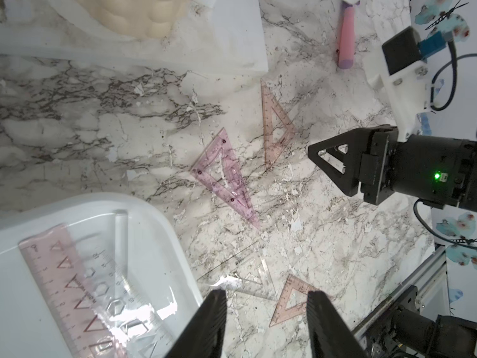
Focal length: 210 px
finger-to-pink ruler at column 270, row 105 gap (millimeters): 254
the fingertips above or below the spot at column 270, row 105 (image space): below
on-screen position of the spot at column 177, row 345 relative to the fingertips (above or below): below
